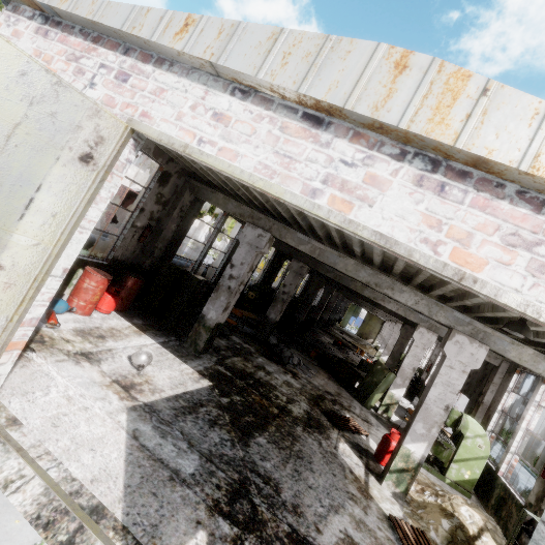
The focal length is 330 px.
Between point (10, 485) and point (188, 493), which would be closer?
point (10, 485)

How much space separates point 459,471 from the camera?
10011 millimetres

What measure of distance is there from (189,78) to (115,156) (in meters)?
1.36

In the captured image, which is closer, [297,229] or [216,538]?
[216,538]

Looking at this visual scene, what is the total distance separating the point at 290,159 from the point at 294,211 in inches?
156

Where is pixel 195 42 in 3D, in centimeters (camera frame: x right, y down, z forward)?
(-89, -271, 376)

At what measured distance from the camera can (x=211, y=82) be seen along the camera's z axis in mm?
3919

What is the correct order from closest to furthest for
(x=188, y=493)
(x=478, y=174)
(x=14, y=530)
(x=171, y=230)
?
(x=478, y=174) → (x=14, y=530) → (x=188, y=493) → (x=171, y=230)

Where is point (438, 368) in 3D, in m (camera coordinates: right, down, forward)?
(3.95, 2.24, 7.83)

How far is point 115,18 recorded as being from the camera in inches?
165

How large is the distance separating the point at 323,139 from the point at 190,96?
5.91 feet

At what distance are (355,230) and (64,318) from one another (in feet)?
23.0

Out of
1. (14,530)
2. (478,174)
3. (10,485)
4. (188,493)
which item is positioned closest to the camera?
(478,174)

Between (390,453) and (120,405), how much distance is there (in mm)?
6832

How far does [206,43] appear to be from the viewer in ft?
12.2

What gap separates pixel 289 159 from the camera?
3498 mm

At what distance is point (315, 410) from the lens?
10.2 m

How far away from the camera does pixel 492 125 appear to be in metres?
2.72

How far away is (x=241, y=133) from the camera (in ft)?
12.2

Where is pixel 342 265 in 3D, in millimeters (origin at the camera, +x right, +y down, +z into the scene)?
(1876, -223, 8680)

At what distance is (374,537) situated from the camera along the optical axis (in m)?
5.86

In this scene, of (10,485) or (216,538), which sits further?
(216,538)

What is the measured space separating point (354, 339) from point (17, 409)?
3828 centimetres
